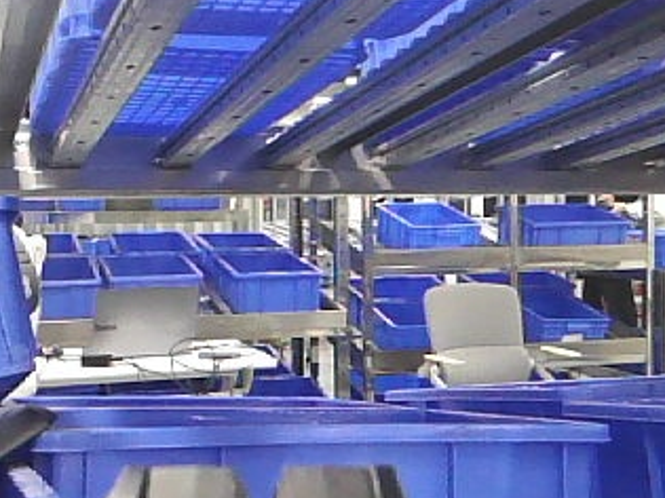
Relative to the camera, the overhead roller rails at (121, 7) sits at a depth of 0.802 metres.
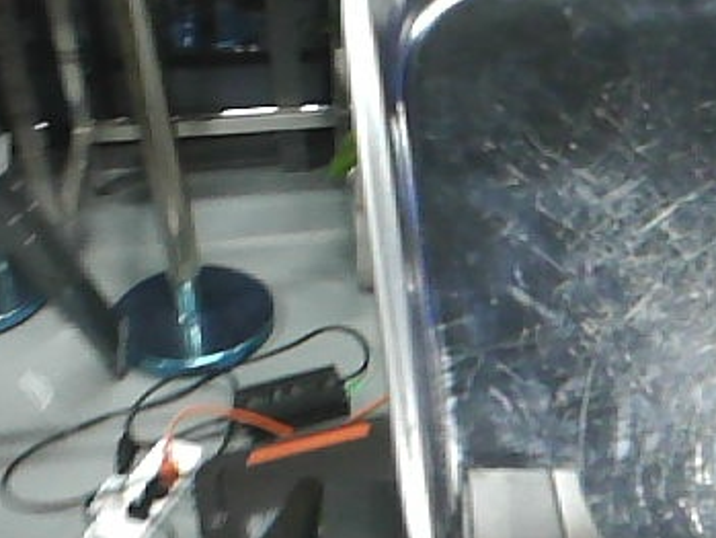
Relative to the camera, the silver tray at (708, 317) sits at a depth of 0.181 metres.
